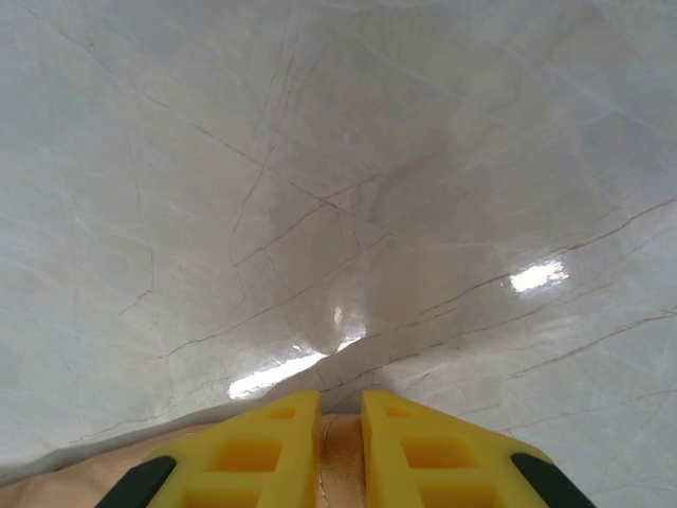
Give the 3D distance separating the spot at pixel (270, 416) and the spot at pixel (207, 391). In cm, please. 4.1 cm.
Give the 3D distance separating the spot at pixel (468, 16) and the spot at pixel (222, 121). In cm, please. 4.8 cm.
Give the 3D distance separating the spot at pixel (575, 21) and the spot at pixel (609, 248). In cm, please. 4.4 cm.
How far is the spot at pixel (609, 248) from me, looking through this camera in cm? 8.4 cm.
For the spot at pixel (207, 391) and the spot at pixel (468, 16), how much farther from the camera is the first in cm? 4.1 cm.
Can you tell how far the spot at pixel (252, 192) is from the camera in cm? 8.7 cm.
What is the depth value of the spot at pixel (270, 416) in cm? 7.8 cm.
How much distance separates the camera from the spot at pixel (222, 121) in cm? 8.1 cm.
